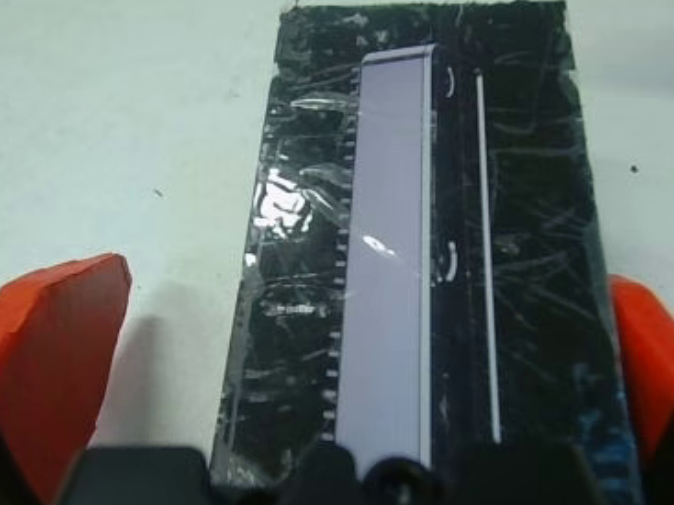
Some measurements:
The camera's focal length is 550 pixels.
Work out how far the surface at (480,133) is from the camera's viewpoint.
Roughly 117 mm
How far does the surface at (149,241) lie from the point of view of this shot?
Roughly 156 mm
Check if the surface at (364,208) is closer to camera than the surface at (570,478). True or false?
False
